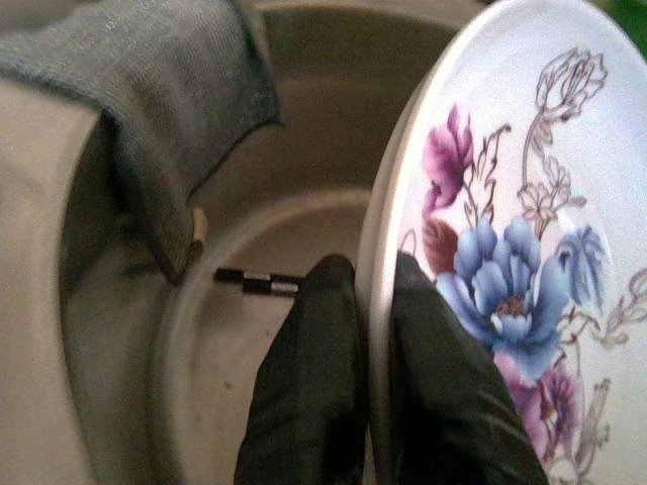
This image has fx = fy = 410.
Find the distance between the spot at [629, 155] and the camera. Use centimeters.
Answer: The distance from the camera to the spot at [629, 155] is 17.3 cm.
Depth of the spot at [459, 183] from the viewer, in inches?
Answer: The distance between the lens and the spot at [459, 183] is 5.0 in.
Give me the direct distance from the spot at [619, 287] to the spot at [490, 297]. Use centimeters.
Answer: The distance separating the spot at [619, 287] and the spot at [490, 297] is roughly 8.4 cm.
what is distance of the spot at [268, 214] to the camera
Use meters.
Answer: The camera is separated from the spot at [268, 214] by 0.325 m.
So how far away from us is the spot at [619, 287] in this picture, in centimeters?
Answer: From the viewpoint of this photo, the spot at [619, 287] is 17.5 cm away.
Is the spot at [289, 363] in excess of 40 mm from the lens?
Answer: yep
